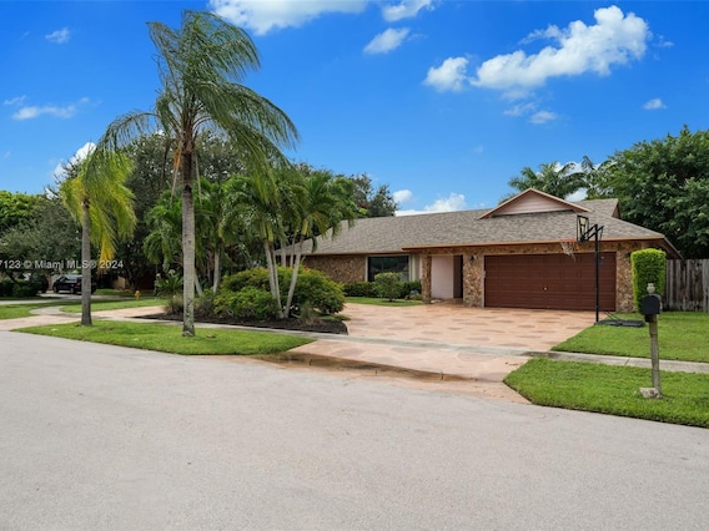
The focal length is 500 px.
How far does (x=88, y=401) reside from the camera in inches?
246

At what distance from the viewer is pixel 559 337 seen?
39.6ft

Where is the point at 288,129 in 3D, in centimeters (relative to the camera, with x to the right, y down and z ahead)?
(-151, -316, 1167)

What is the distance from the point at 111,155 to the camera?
12332 mm

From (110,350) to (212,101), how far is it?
18.6ft

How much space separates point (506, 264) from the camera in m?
20.6

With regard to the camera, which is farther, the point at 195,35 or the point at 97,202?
the point at 97,202

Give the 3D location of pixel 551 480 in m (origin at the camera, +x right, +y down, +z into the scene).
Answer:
(1.54, 1.68, 3.90)

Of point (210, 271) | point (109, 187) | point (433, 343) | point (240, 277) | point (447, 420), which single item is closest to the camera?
point (447, 420)

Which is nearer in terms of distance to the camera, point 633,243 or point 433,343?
point 433,343

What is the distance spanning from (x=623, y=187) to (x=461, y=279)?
10028 mm

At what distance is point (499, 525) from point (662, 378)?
550cm

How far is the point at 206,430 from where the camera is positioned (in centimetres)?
512

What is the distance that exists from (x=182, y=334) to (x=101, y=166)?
15.2 feet

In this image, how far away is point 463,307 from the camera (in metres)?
21.0

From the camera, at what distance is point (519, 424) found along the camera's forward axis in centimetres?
544

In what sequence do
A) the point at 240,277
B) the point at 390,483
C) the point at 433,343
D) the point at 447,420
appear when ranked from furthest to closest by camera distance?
the point at 240,277 → the point at 433,343 → the point at 447,420 → the point at 390,483

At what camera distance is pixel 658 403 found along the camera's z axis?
598cm

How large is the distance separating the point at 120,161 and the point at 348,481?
1167 cm

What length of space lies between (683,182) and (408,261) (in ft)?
46.1

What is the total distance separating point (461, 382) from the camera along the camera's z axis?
7.78 m

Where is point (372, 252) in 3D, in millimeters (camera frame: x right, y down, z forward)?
(967, -692, 26722)

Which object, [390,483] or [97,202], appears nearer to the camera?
[390,483]
